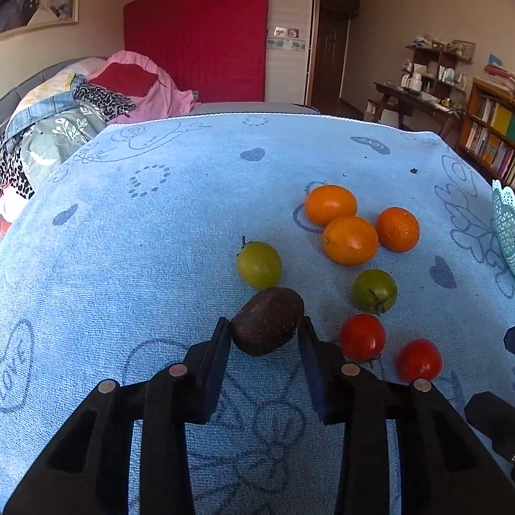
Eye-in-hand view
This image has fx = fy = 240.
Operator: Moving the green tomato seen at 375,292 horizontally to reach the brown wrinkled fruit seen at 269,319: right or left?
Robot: Left.
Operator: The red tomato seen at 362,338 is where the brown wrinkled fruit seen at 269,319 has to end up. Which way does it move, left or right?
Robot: Right.
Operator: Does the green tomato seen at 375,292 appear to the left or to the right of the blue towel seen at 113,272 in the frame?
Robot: Right.
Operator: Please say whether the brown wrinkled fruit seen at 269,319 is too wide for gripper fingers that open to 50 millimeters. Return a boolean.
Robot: False
